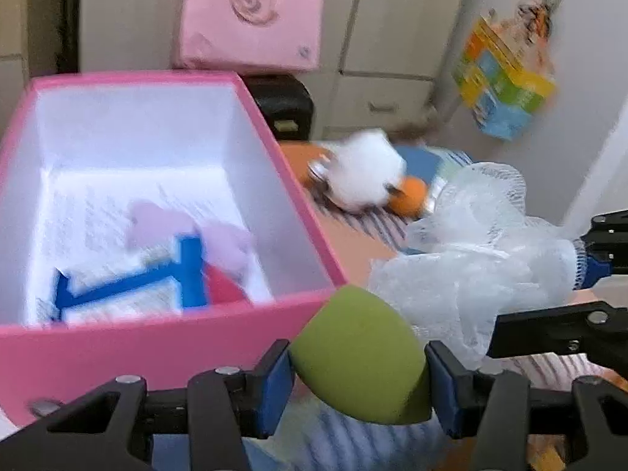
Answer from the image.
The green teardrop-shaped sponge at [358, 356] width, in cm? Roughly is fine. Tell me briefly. About 5 cm.
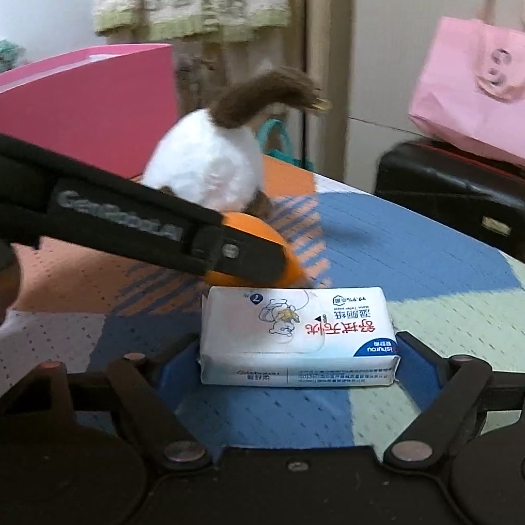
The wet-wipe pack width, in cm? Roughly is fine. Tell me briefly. About 4 cm.
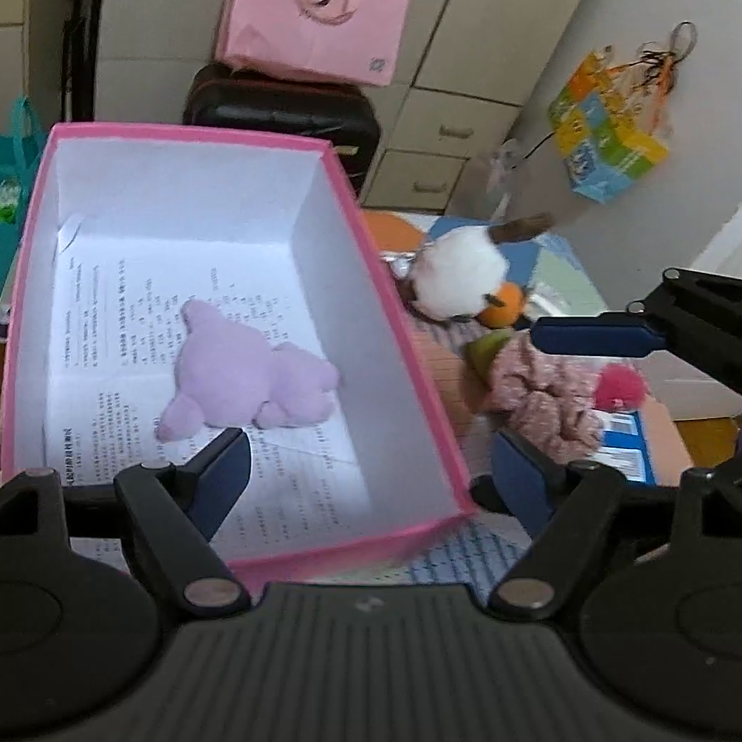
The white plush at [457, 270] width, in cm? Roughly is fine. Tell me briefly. About 8 cm.
